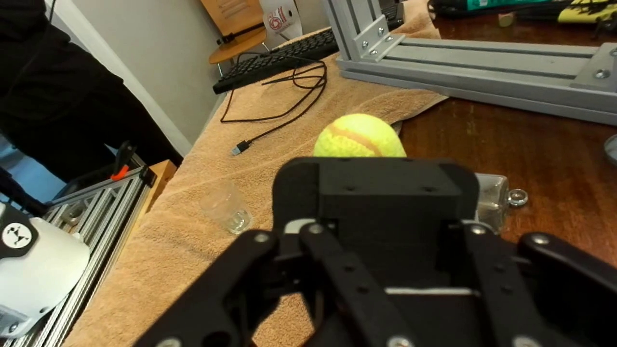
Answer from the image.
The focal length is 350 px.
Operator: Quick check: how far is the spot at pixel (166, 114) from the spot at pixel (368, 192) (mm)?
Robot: About 2255 mm.
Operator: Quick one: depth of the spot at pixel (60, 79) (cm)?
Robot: 121.9 cm.
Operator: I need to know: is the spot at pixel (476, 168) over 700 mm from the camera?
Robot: nope
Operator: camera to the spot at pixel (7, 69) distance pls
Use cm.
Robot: About 112.6 cm.
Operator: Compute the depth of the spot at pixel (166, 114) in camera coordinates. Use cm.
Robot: I'd say 216.2 cm.
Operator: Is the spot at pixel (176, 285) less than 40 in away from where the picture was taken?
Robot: yep
